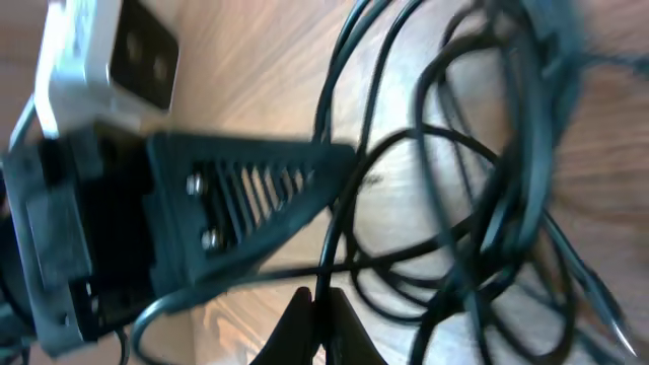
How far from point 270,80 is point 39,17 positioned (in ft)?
1.888

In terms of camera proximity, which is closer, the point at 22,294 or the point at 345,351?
the point at 345,351

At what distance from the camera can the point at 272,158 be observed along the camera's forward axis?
0.126m

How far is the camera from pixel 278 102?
35.2 centimetres

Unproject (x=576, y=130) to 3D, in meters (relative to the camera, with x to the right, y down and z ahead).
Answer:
(0.110, -0.022, 0.140)

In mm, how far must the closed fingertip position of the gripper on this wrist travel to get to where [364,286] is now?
174

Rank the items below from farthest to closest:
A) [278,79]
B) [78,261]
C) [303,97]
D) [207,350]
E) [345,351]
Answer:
[207,350], [278,79], [303,97], [78,261], [345,351]

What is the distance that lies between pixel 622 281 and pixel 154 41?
0.221m

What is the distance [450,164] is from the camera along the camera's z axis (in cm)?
19.0

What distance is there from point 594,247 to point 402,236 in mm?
106

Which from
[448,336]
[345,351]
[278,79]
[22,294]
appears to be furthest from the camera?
[278,79]

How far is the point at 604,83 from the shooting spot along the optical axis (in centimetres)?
13.2

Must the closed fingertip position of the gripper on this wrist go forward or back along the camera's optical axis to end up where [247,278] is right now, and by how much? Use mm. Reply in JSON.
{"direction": "forward", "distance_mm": 25}

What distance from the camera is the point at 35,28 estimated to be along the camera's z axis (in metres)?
0.615

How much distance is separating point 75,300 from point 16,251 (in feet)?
0.153

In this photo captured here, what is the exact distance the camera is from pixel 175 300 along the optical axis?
11.0 centimetres

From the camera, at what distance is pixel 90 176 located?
0.097m

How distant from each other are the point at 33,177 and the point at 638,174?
207 mm

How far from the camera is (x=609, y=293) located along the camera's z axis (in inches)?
5.32

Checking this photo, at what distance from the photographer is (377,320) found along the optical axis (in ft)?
0.817

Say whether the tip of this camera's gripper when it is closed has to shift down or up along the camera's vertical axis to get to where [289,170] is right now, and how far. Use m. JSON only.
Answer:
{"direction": "up", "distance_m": 0.039}

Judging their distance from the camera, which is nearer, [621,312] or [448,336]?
[621,312]

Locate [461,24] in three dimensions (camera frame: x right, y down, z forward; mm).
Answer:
(77, -86, 179)

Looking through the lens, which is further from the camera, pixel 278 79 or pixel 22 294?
pixel 278 79

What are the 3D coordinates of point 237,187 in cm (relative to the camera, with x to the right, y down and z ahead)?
(-3.1, 0.2, 12.4)

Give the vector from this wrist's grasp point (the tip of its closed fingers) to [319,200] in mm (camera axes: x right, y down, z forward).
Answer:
(0, -28, 31)

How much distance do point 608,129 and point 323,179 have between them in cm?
11.7
